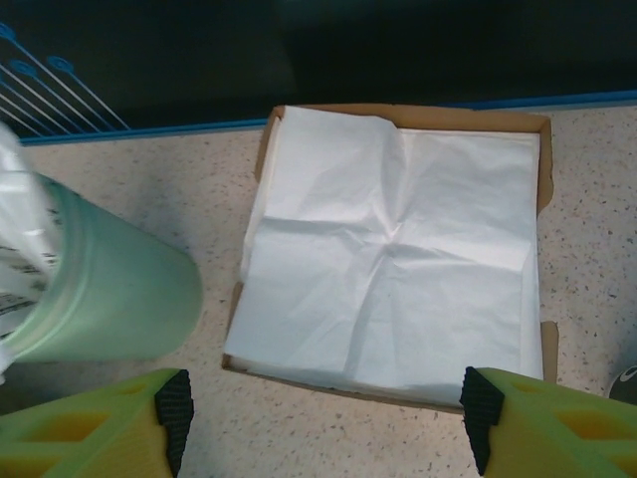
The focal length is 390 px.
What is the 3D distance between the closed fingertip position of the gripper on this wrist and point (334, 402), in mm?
225

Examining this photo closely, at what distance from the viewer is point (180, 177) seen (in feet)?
1.244

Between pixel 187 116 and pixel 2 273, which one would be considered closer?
pixel 2 273

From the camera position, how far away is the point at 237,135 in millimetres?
382

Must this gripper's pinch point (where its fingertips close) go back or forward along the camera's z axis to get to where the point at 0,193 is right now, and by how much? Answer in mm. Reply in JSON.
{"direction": "forward", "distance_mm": 52}

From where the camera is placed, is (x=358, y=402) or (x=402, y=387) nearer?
(x=402, y=387)

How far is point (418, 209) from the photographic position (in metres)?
0.283

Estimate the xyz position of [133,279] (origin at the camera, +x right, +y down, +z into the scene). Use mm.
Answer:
(-120, 23, 249)

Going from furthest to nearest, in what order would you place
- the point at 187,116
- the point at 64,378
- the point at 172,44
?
1. the point at 187,116
2. the point at 64,378
3. the point at 172,44

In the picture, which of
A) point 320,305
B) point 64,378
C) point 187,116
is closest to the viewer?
point 320,305

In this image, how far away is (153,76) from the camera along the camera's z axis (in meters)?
0.345

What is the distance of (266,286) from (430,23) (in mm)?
228

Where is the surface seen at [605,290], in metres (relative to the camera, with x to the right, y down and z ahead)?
(0.215, 0.035, 0.290)

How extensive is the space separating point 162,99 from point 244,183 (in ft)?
0.383

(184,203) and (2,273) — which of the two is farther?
(184,203)

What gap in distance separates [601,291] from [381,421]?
0.192 metres

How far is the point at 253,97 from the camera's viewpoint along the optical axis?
370 mm

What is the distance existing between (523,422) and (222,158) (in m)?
0.355

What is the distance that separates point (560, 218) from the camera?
309mm

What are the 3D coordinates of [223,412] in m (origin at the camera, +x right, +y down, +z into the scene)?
(-0.077, 0.136, 0.311)

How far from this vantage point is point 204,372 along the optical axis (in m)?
0.322

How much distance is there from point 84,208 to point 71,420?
179 mm

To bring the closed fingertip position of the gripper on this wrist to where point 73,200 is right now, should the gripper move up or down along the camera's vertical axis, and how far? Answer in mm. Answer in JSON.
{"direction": "up", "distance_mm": 58}

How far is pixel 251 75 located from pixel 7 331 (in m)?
0.260

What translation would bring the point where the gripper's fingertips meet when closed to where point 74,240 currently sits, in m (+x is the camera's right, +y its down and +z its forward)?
(-0.129, -0.036, 0.108)

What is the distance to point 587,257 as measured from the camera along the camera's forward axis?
0.978 ft

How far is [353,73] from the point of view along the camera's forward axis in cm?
33.6
